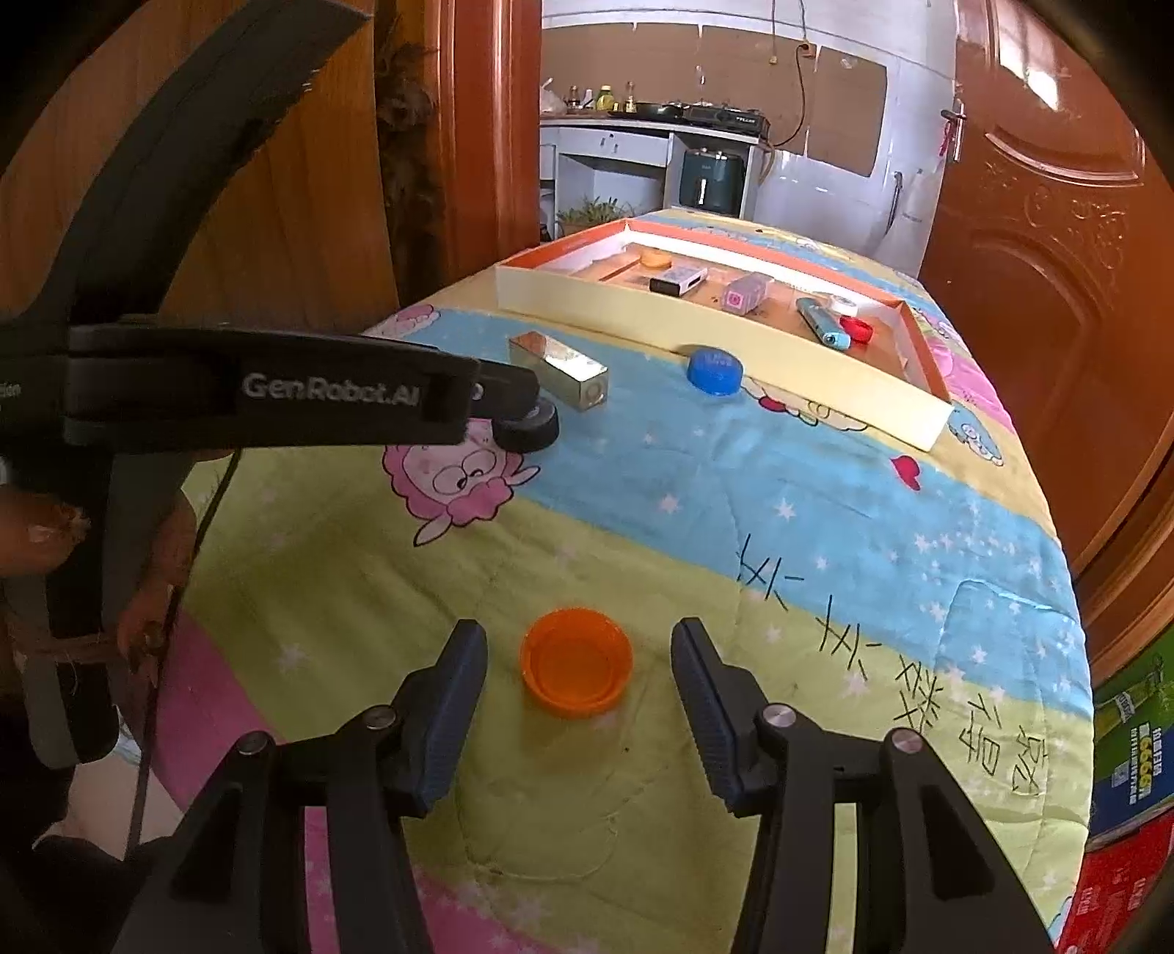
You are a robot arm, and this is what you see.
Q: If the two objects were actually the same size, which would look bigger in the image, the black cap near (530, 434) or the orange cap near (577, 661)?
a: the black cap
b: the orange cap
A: b
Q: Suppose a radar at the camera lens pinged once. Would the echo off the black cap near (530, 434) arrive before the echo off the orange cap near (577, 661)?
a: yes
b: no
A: b
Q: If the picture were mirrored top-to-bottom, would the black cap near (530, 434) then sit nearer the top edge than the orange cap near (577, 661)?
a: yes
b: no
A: b
